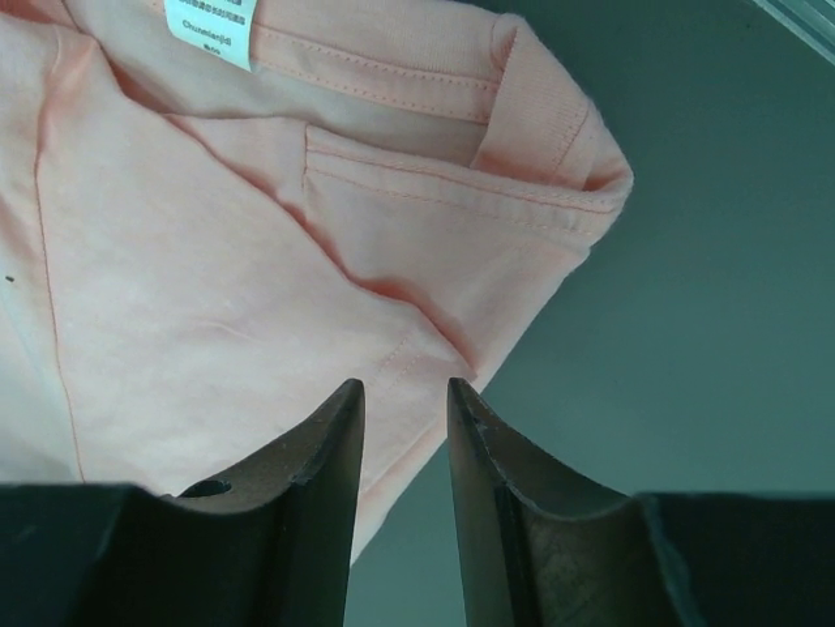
Is the shirt at (x=196, y=261) on the gripper's line, within 4 cm? Answer in JSON.
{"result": false}
How far does the hand need to go straight ahead to be even with the shirt at (x=196, y=261) in centimeters? A rough figure will do. Answer in JSON.
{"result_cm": 5}
